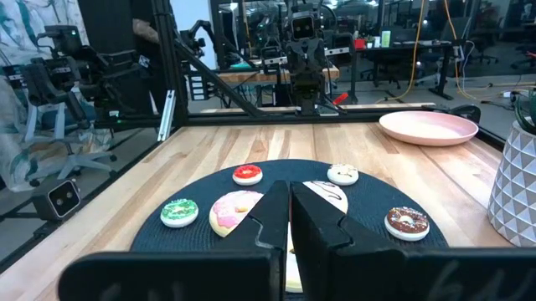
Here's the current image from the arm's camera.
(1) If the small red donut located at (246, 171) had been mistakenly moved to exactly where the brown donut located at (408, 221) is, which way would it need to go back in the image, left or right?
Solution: left
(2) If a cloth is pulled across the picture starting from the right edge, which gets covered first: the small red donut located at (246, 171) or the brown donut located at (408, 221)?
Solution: the brown donut
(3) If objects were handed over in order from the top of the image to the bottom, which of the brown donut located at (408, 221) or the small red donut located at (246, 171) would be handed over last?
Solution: the brown donut
